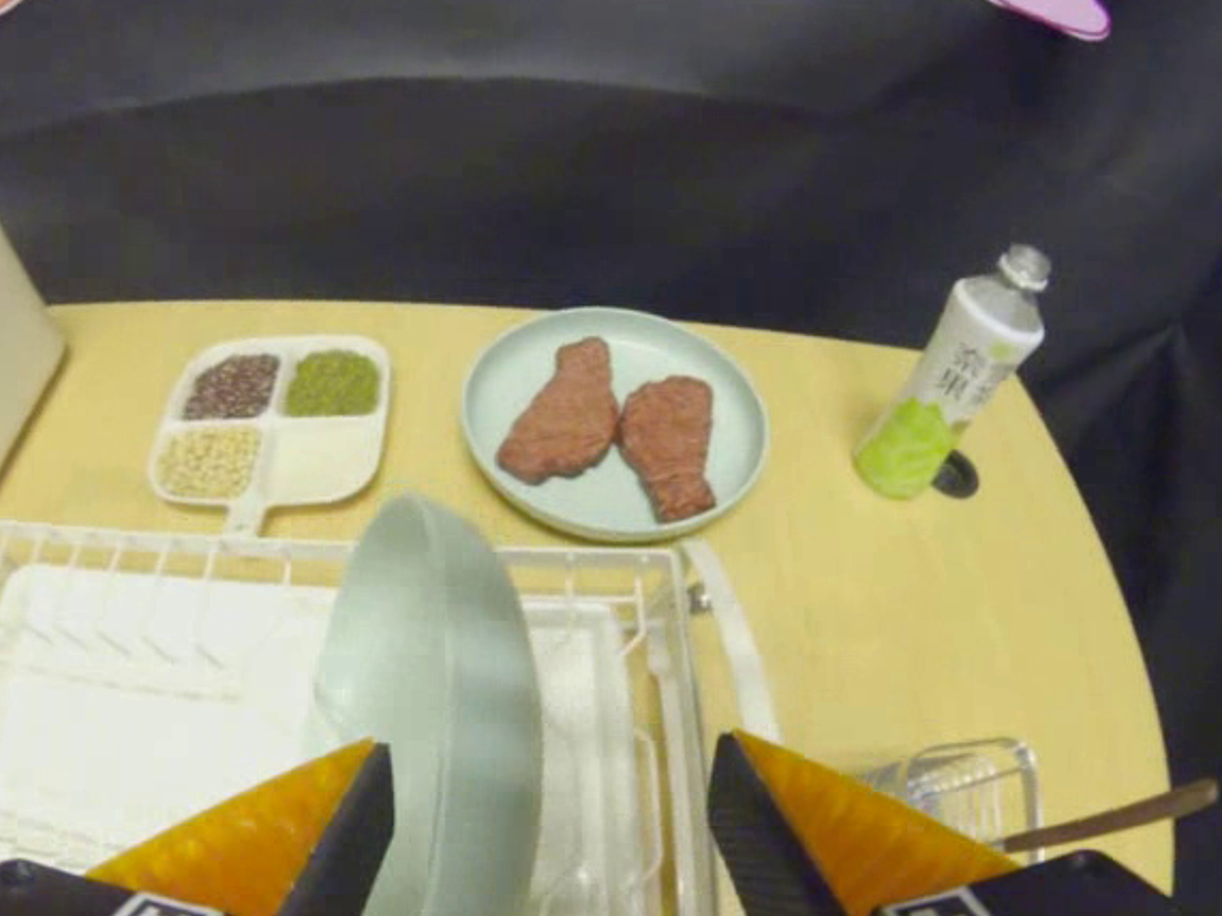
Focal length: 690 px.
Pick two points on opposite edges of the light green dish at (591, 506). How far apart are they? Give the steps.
Real size ≈ 20.8 cm
Edge pixels: (463, 424), (767, 424)
Size in the image = 767 − 463 = 304 px
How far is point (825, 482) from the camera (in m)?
0.46
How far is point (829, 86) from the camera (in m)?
0.44
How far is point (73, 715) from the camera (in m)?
0.29
